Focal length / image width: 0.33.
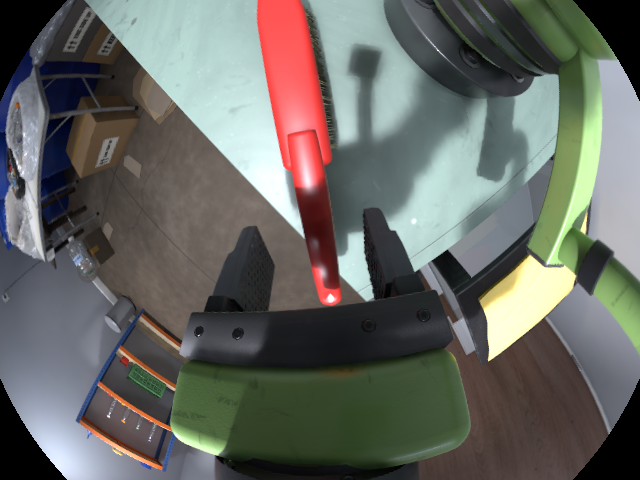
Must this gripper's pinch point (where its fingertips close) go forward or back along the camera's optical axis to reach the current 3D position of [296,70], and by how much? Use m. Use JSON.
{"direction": "back", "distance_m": 0.026}

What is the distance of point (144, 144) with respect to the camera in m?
0.897

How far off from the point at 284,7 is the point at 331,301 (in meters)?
0.241

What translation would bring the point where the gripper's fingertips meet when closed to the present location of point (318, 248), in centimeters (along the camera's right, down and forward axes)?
(0.3, 0.6, 2.2)

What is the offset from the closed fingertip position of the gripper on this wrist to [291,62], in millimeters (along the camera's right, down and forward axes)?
(-15, -117, -29)

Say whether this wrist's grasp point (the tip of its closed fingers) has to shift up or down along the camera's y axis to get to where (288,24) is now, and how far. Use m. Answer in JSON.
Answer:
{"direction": "up", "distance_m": 0.147}

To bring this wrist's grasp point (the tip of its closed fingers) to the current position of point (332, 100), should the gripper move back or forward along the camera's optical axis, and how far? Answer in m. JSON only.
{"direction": "forward", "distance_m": 0.034}

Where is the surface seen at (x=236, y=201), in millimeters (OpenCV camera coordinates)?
(-464, -214, 1091)

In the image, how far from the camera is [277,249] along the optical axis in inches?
48.47

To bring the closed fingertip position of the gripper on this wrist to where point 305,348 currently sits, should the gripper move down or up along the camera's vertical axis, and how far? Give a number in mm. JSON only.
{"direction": "down", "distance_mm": 32}

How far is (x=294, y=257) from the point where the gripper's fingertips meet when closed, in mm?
1139

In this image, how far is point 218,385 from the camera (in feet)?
0.159

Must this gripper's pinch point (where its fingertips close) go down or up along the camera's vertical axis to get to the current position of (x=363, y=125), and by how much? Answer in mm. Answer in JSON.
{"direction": "up", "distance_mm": 108}

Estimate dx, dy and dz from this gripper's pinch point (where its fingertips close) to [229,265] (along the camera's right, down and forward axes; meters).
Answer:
(-0.041, 0.012, -0.033)

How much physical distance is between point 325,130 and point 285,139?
1.09 inches

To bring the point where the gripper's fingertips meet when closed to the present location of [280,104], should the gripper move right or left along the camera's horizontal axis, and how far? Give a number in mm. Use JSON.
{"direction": "left", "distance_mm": 22}

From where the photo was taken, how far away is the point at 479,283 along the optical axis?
0.228 metres

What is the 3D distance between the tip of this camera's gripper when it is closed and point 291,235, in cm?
106.7

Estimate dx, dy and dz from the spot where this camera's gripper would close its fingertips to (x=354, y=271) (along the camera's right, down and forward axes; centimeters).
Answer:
(4.6, 3.8, 12.2)

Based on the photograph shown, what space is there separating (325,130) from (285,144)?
0.029 m
